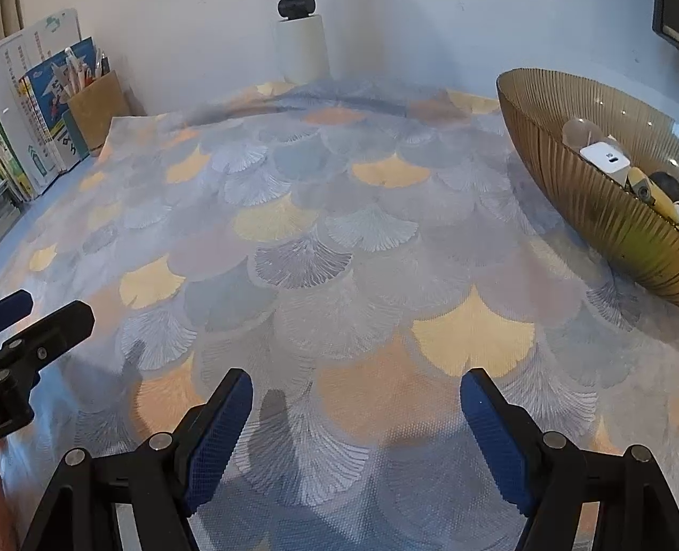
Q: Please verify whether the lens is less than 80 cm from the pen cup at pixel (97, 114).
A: yes
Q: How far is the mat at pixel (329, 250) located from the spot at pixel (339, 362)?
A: 7.0 cm
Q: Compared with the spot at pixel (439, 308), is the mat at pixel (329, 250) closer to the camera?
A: no
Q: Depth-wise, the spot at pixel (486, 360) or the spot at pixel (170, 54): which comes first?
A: the spot at pixel (486, 360)
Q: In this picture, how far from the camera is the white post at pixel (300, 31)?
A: 24.9 cm
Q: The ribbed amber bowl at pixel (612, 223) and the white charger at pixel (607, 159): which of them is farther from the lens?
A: the white charger
